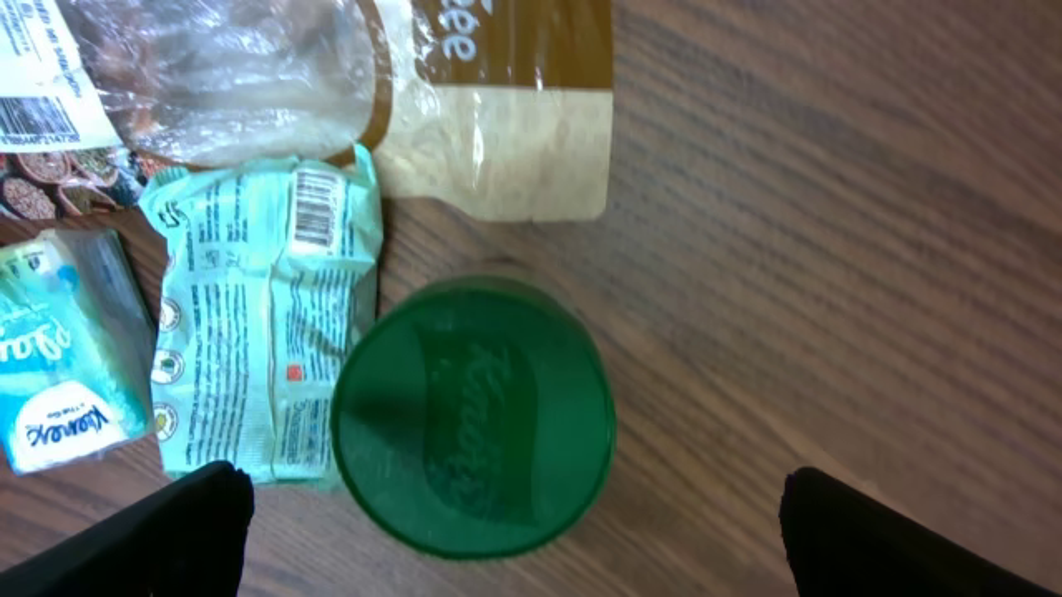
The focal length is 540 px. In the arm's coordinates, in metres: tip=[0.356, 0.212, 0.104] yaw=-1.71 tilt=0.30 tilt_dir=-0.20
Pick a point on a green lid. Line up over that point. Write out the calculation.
Green lid: pixel (473, 415)
Spot straight below the gripper: (523, 434)
Offset right in the picture ~ -0.011 m
Offset up in the picture ~ 0.005 m
Picture right, in the arm's axes = (cos(yaw), sin(yaw)) = (cos(-1.71), sin(-1.71)) = (-0.139, -0.990)
Picture up, in the arm's axes = (-sin(yaw), cos(yaw)) = (0.990, -0.139)
Move = offset right * picture right + offset up * picture up = -0.011 * (-0.139, -0.990) + 0.005 * (0.990, -0.139) = (0.006, 0.010) m
Target = tip + move = (0.356, 0.212) + (0.006, 0.010) = (0.362, 0.222) m
Distance to move = sqrt(0.006**2 + 0.010**2) = 0.012 m
Already lined up (within 0.02 m)? 0.012 < 0.02, so yes
